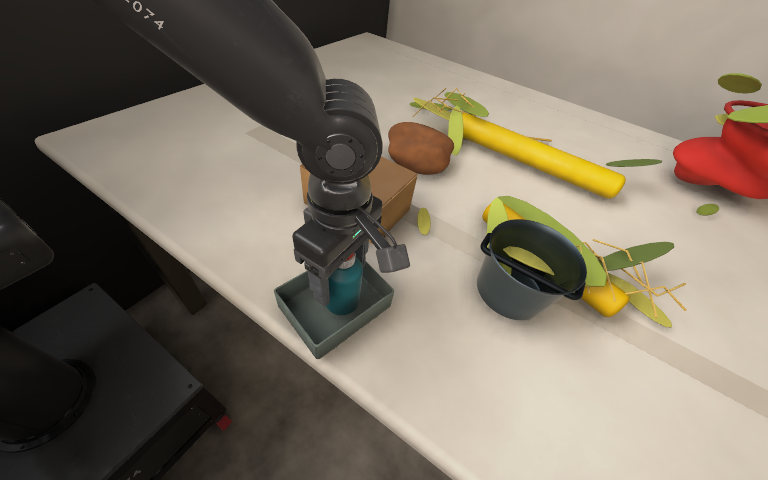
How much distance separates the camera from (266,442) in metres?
0.977

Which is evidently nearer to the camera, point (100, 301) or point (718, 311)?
point (718, 311)

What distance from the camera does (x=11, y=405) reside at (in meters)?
0.598

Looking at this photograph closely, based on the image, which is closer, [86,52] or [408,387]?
[408,387]

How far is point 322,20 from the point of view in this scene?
1306 mm

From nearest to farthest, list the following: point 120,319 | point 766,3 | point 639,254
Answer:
1. point 639,254
2. point 120,319
3. point 766,3

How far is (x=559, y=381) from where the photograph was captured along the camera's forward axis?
451 mm

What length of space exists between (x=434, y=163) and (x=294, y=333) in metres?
0.472

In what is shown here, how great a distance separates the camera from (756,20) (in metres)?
1.008

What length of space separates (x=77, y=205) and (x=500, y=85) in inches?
55.78

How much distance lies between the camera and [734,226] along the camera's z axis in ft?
2.440

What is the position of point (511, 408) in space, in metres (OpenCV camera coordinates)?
(0.170, 0.225, 0.420)

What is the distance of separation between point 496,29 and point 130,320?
1.775m

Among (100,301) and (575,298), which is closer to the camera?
(575,298)

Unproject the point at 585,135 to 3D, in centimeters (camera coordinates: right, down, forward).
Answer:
(62.3, -32.3, 97.0)

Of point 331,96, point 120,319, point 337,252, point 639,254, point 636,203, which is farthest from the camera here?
point 120,319

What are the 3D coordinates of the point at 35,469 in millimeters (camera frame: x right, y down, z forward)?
(-727, 479, 655)

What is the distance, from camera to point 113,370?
793 millimetres

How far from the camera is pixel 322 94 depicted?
23.4 cm

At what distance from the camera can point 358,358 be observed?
44.1cm

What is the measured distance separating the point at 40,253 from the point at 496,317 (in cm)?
70.5

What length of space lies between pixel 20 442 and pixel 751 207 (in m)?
1.799

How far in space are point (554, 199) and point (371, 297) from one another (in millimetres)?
515
